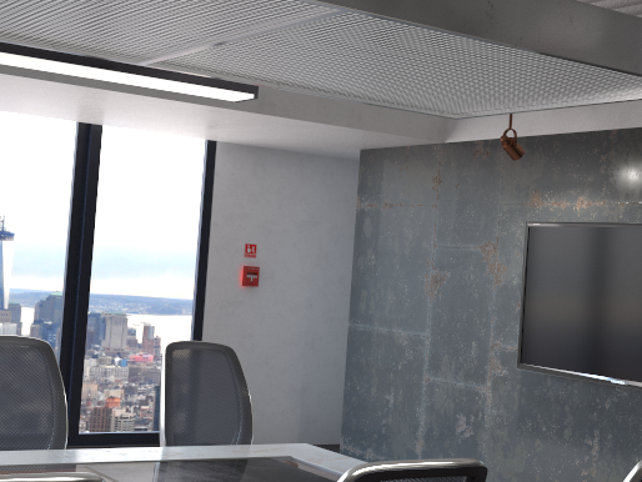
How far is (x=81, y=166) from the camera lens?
859 cm

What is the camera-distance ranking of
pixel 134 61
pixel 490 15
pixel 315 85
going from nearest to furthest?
pixel 490 15
pixel 134 61
pixel 315 85

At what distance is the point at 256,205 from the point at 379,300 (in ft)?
4.84

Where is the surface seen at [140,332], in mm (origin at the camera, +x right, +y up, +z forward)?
(-1457, -742, 8874)

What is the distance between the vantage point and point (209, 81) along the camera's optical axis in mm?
5816

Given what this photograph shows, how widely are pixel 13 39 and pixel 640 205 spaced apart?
4170 millimetres

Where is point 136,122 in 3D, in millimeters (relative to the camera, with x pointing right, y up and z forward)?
(-1375, 882, 8174)

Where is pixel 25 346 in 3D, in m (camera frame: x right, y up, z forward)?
(-1.28, -0.46, 4.73)

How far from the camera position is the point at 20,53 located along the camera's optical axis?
5202 millimetres

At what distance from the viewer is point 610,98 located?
14.7 feet

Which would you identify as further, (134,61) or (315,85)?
(315,85)

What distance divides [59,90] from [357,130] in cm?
216

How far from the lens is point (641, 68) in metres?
3.87

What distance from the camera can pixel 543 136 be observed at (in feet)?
24.4

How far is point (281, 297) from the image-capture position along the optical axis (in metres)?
9.63

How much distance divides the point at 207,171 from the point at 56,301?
5.50 feet

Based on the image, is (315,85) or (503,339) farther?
(503,339)

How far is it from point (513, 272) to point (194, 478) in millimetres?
3940

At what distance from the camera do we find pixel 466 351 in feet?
25.8

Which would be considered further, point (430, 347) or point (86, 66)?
point (430, 347)

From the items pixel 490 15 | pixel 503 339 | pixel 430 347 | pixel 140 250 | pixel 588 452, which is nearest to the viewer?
pixel 490 15

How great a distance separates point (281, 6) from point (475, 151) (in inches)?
191

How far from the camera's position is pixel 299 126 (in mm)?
7797
